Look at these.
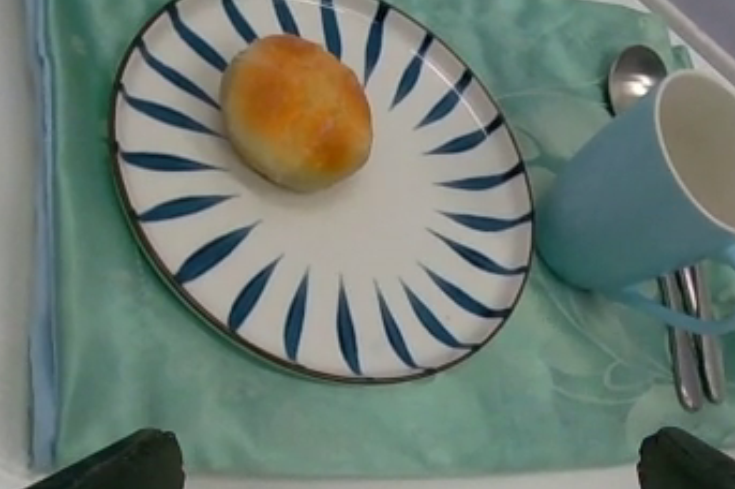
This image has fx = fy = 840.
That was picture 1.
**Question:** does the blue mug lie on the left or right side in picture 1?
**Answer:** right

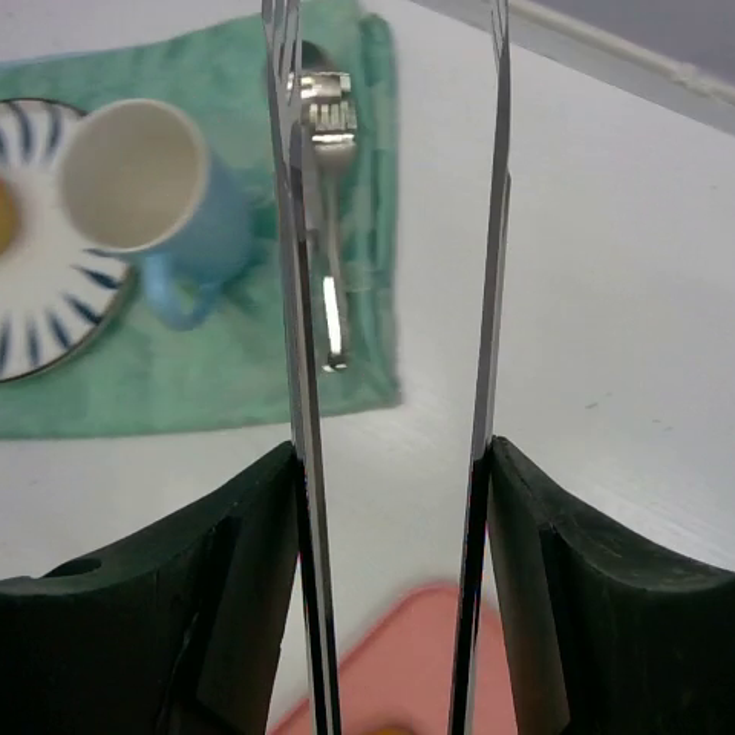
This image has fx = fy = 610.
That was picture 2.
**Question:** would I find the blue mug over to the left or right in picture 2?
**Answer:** left

